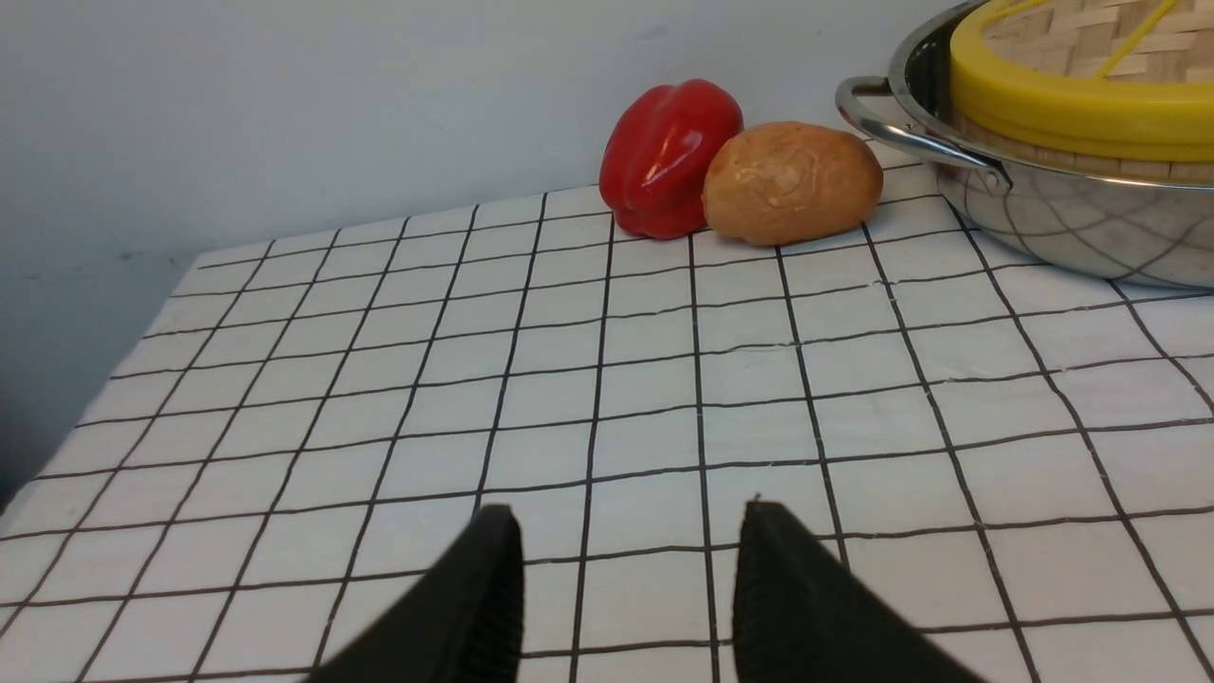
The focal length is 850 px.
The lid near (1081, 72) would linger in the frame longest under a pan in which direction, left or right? right
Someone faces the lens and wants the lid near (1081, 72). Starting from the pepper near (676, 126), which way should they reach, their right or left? left
